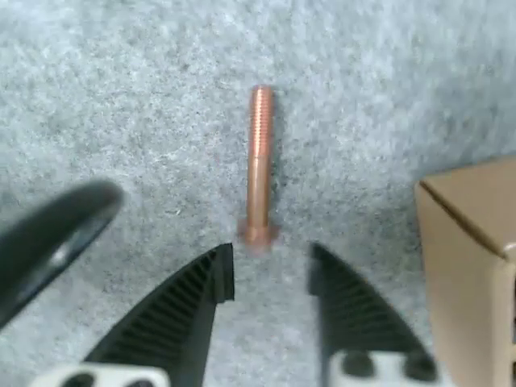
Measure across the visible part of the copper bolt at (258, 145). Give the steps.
Actual span: about 7.8 cm
Endpoints: (258, 85), (258, 246)
Span in pixels = 246 - 85 = 161 px
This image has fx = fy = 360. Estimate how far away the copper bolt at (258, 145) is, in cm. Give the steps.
Distance from the camera = focal length * actual span / span in pixels = 360 * 7.8 / 161 = 17.4 cm
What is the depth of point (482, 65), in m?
0.153
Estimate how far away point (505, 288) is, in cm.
12.0
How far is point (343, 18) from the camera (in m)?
0.146
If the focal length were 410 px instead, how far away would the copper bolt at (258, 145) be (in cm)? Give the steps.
Distance from the camera = focal length * actual span / span in pixels = 410 * 7.8 / 161 = 19.9 cm
